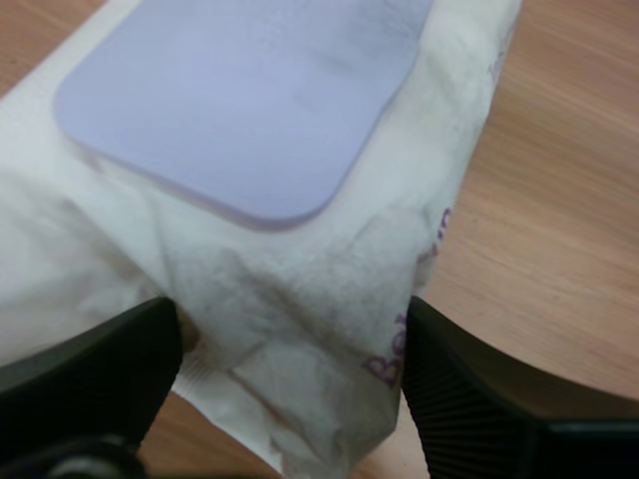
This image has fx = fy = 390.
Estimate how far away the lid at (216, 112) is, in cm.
8.5
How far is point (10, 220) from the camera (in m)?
0.09
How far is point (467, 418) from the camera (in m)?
0.07
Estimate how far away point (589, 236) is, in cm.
18.6
